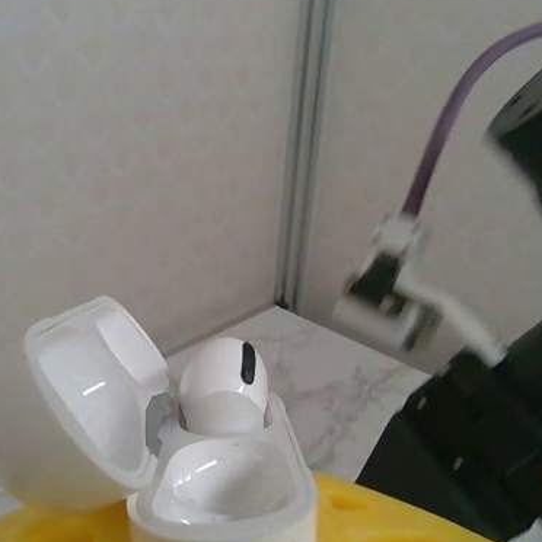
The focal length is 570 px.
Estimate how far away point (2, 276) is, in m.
0.570
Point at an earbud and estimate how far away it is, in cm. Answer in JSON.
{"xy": [222, 386], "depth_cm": 8.7}
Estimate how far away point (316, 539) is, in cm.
7.2
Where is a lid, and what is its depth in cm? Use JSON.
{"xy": [67, 415], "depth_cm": 6.8}
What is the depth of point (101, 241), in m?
0.647
